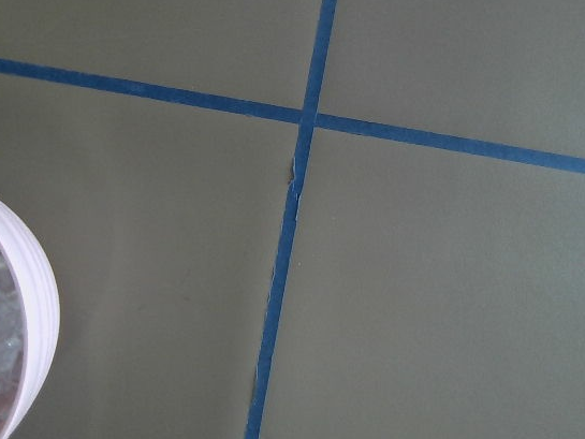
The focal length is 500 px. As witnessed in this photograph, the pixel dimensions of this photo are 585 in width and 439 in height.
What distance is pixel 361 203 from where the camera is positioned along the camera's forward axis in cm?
34.5

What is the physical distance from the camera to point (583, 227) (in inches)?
13.24

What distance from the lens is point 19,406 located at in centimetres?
26.6

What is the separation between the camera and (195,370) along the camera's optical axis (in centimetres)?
35.7

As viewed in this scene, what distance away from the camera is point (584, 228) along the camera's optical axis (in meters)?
0.336

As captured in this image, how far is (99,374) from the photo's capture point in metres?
0.361

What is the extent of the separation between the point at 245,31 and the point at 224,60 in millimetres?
24

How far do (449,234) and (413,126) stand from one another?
0.261 ft

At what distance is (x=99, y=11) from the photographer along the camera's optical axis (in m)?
0.350

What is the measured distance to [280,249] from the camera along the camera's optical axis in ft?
1.147

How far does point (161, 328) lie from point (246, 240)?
87mm

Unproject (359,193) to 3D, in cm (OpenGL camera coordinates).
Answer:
(4.6, 1.8, -34.5)

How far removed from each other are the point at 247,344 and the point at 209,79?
18.7 cm

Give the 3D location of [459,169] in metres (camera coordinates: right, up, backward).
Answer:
(0.116, 0.035, -0.340)

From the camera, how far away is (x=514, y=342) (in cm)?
34.3

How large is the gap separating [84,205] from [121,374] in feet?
0.403

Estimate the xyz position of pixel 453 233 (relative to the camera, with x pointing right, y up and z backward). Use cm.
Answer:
(11.2, -1.0, -34.2)

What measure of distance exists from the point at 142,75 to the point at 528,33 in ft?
0.880
